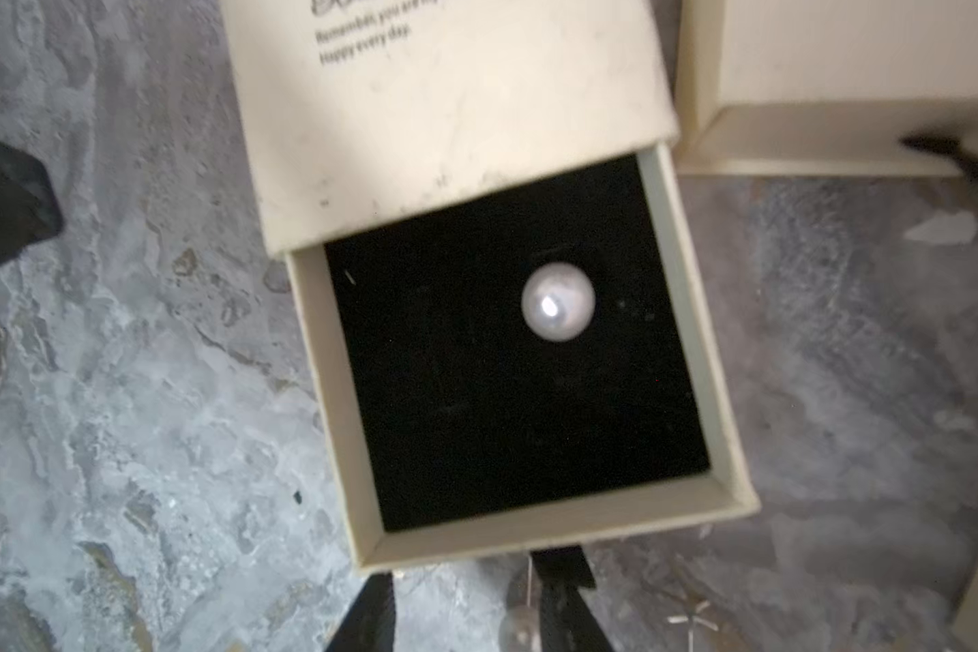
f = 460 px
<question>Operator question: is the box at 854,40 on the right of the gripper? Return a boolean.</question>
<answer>True</answer>
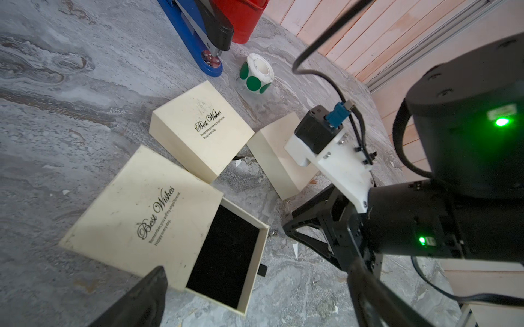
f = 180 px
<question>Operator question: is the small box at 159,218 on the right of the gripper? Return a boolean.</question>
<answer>False</answer>
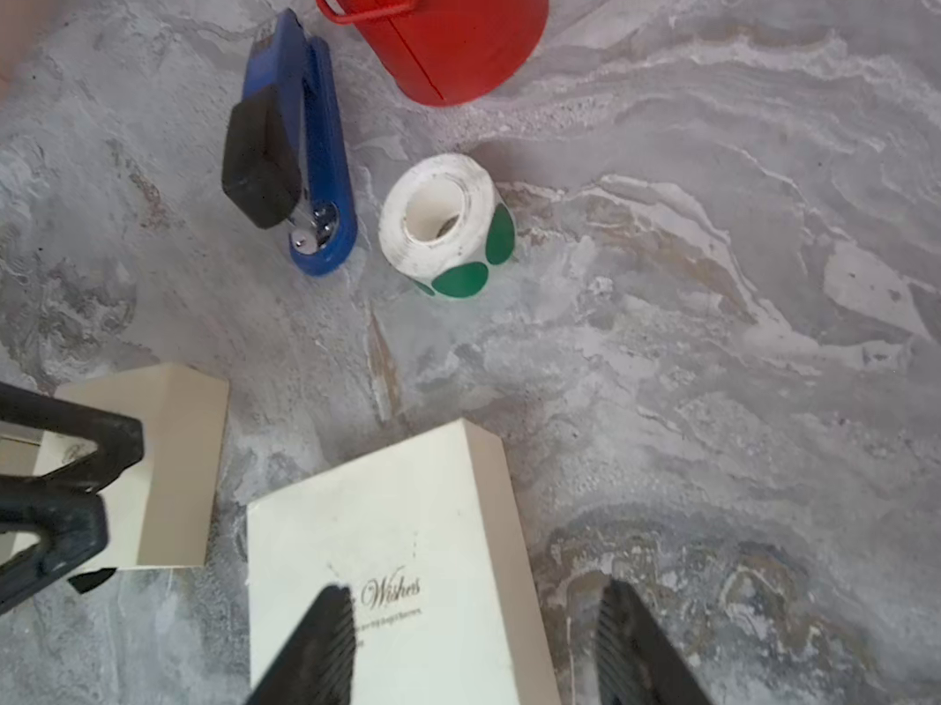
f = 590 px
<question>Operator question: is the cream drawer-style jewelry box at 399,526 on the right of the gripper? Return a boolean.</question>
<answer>False</answer>
